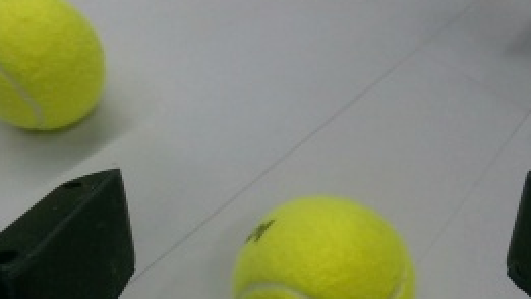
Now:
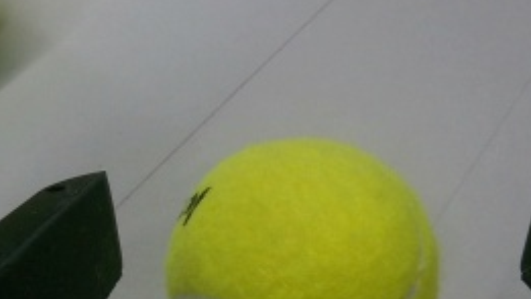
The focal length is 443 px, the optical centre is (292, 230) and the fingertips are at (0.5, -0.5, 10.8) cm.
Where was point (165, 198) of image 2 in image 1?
[215, 240]
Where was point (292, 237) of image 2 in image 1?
[329, 246]
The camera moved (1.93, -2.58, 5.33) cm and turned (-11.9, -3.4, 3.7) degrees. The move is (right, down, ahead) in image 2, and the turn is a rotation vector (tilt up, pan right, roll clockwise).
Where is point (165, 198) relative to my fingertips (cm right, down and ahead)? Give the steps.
Same point in image 1: (215, 240)
Lens distortion: small
Without the rotation = (215, 240) rotated by (11.9, 3.4, -3.7) degrees = (239, 152)
Shift in x = 239 - 165 = 74 px
Pixels from centre = 239 - 292 = -53 px
Depth = (focal length * move right - pixels from centre * move ahead) / shift = (443 * 1.93 - (-53) * 5.33) / 74 = (854.99 - (-282.49)) / 74 = 1137.48 / 74 = 15.4 cm
Right of the camera = (x - centre x) * depth / focal length = (165 - 292) * 15.4 / 443 = -4.4 cm
Down from the camera = (y - centre y) * depth / focal length = (198 - 230) * 15.4 / 443 = -1.1 cm
From the fingertips = (right, down, depth) - fingertips = (-4.4, -1.1, 15.4) - (0.5, -0.5, 10.8) = (-4.9, -0.6, 4.6) cm
Between the fingers? no
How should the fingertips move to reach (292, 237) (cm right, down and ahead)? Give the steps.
Same point in image 1: (329, 246)
Lens distortion: small
Without the rotation = (329, 246) rotated by (11.9, 3.4, -3.7) degrees = (354, 150)
Shift in y = 150 - 237 = -87 px
Pixels from centre = 150 - 230 = -80 px
Depth = (focal length * move down - pixels from centre * move ahead) / shift = (443 * (-2.58) - (-80) * 5.33) / (-87) = (-1142.94 - (-426.4)) / (-87) = -716.54 / (-87) = 8.2 cm
Right of the camera = (x - centre x) * depth / focal length = (292 - 292) * 8.2 / 443 = 0.0 cm
Down from the camera = (y - centre y) * depth / focal length = (237 - 230) * 8.2 / 443 = 0.1 cm
From the fingertips = (right, down, depth) - fingertips = (0.0, 0.1, 8.2) - (0.5, -0.5, 10.8) = (-0.5, 0.6, -2.6) cm
Between the fingers? maybe
